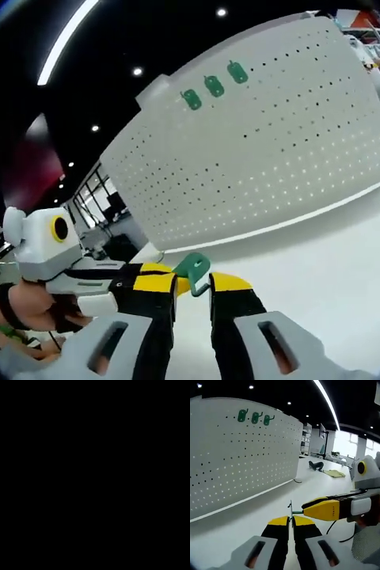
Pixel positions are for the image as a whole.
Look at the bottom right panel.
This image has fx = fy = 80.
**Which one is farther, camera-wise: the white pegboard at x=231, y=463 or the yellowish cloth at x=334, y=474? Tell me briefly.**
the yellowish cloth

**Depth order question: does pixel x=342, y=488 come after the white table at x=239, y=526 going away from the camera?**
yes

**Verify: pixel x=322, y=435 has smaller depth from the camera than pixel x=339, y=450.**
yes

